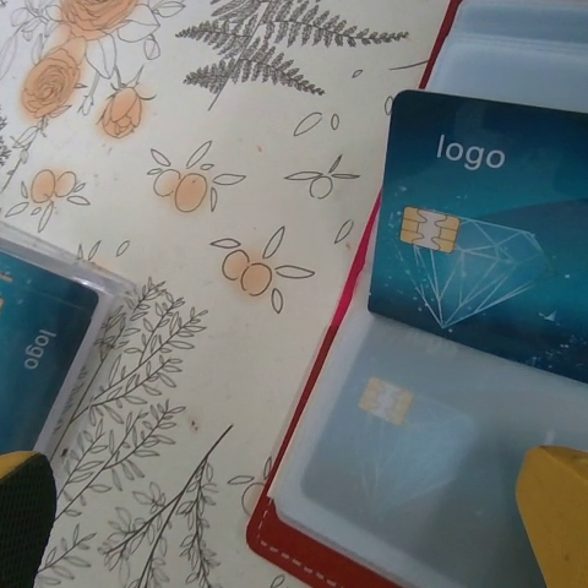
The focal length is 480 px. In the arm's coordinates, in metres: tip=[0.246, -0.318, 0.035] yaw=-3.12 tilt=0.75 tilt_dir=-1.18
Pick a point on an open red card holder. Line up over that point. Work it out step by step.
Open red card holder: pixel (309, 557)
Spot straight below the gripper: (312, 463)
Error right in the picture ~ -0.003 m
Error up in the picture ~ -0.022 m
Picture right, in the arm's axes = (cos(yaw), sin(yaw)) = (cos(-3.12), sin(-3.12)) = (-1.000, -0.022)
Picture up, in the arm's axes = (-sin(yaw), cos(yaw)) = (0.022, -1.000)
Move = error right * picture right + error up * picture up = -0.003 * (-1.000, -0.022) + (-0.022) * (0.022, -1.000) = (0.003, 0.022) m
New position = tip + move = (0.246, -0.318) + (0.003, 0.022) = (0.249, -0.296) m
Distance to move = sqrt(0.003**2 + 0.022**2) = 0.022 m
Already lined up (within 0.02 m)? 0.022 >= 0.02, so no
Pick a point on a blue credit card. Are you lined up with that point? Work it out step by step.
Blue credit card: pixel (512, 263)
Spot straight below the gripper: (312, 463)
Error right in the picture ~ 0.045 m
Error up in the picture ~ 0.038 m
Picture right, in the arm's axes = (cos(yaw), sin(yaw)) = (cos(-3.12), sin(-3.12)) = (-1.000, -0.022)
Picture up, in the arm's axes = (-sin(yaw), cos(yaw)) = (0.022, -1.000)
Move = error right * picture right + error up * picture up = 0.045 * (-1.000, -0.022) + 0.038 * (0.022, -1.000) = (-0.044, -0.039) m
New position = tip + move = (0.246, -0.318) + (-0.044, -0.039) = (0.202, -0.357) m
Distance to move = sqrt((-0.044)**2 + (-0.039)**2) = 0.059 m
Lined up (within 0.02 m)? 0.059 >= 0.02, so no
